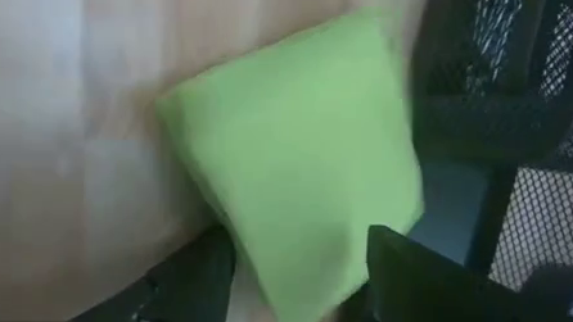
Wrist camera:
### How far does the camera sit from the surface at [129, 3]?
3.2in from the camera.

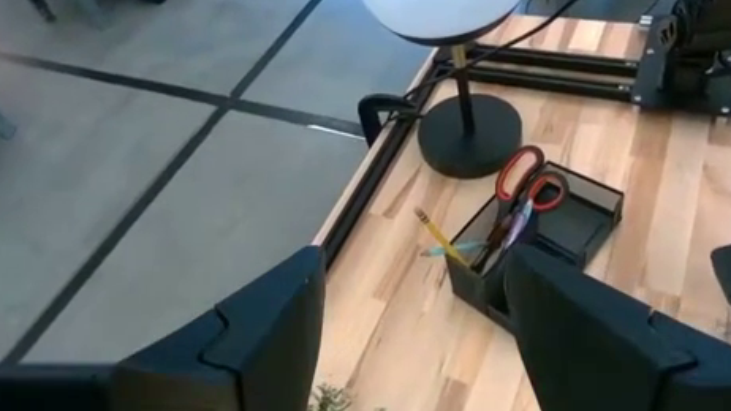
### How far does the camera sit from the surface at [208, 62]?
103.2in from the camera.

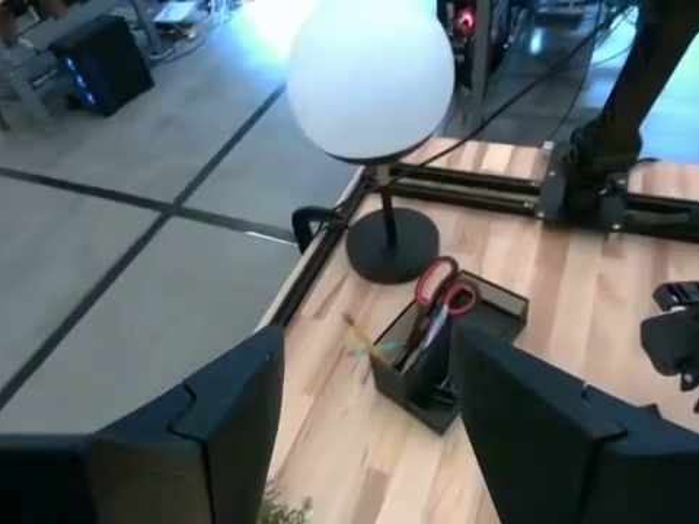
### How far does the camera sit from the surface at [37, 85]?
116.8in from the camera.

